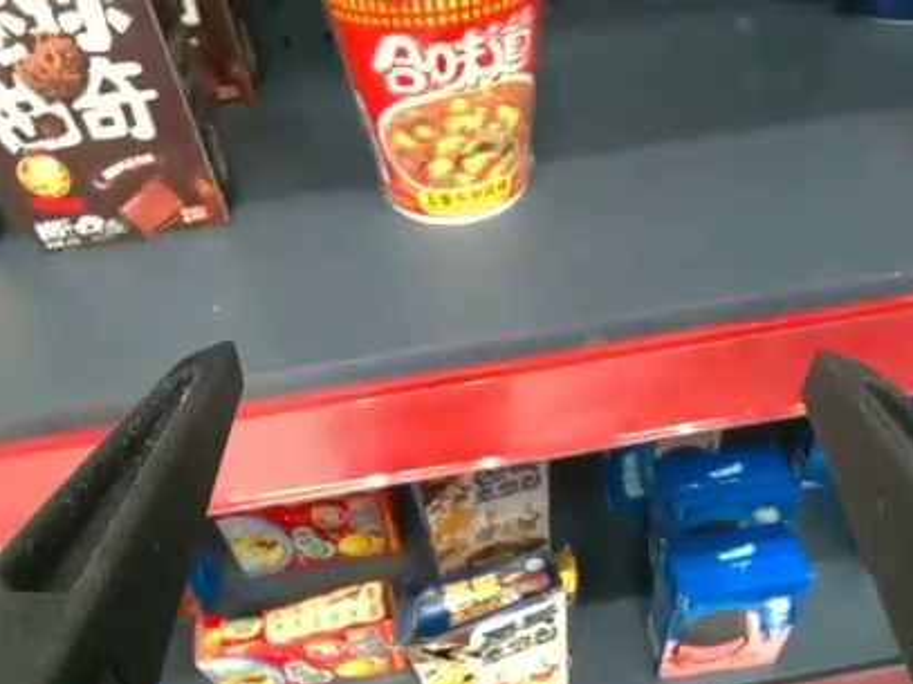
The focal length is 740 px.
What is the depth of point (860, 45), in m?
0.422
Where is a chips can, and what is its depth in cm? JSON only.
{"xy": [443, 54], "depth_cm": 26.6}
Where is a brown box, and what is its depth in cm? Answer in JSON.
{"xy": [52, 70], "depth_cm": 27.8}
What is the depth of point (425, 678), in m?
0.500
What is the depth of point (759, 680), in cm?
57.7
